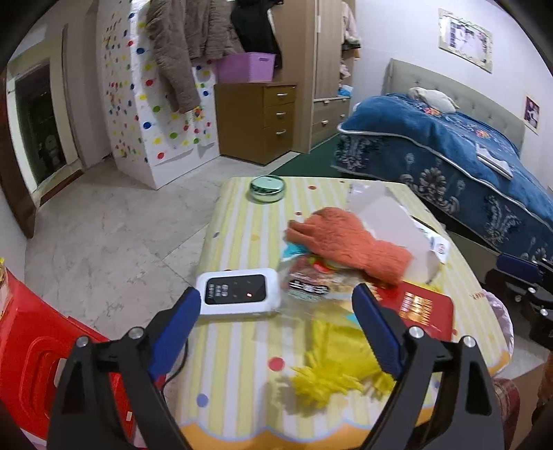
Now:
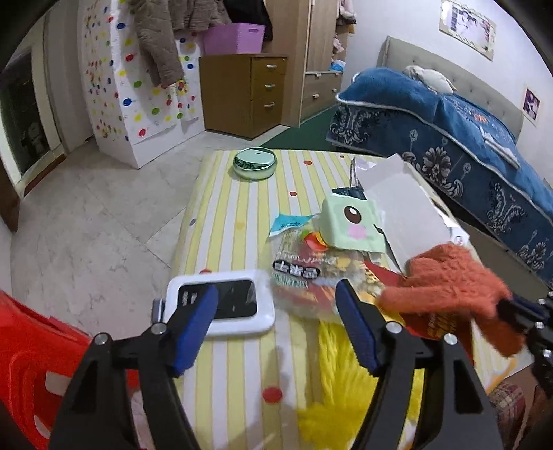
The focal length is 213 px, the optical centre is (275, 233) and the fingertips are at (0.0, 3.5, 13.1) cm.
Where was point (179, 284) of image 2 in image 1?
[207, 278]
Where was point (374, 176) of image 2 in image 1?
[363, 200]
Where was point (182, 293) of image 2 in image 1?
[209, 285]
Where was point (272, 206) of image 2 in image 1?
[281, 224]
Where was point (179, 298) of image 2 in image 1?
[207, 289]
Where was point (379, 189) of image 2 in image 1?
[367, 211]
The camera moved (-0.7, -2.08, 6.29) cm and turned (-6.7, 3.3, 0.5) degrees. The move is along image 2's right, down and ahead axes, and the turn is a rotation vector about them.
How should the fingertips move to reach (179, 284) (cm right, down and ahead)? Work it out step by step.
Match in image 1: (207, 278)
Lens distortion: too large to triangulate
Depth ≈ 17.7 cm
Right of the camera ≈ -8.8 cm
Down from the camera ≈ 4.6 cm
Offset = (right, down, depth) − fingertips = (-8.8, 4.6, 17.7) − (0.0, 3.5, 13.1) = (-8.8, 1.1, 4.6) cm
Between the fingers? no
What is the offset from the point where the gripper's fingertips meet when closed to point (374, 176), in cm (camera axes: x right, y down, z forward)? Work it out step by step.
Match in image 1: (363, 200)
Lens distortion: too large to triangulate
Depth ≈ 27.1 cm
Right of the camera ≈ 13.9 cm
Down from the camera ≈ -8.2 cm
Offset = (right, down, depth) − fingertips = (13.9, -8.2, 27.1) − (0.0, 3.5, 13.1) = (13.9, -11.7, 14.0) cm
Between the fingers? no
